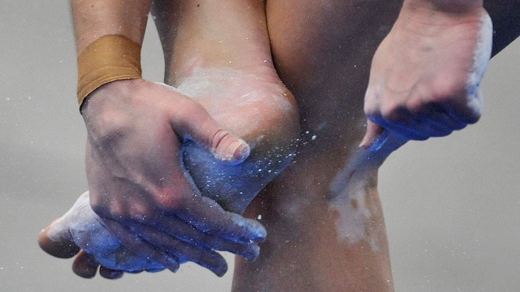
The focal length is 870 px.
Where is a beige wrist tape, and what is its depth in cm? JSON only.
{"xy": [107, 63], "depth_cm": 72.8}
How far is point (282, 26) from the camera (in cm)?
75.4
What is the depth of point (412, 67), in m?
0.55
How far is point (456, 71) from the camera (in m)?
0.53
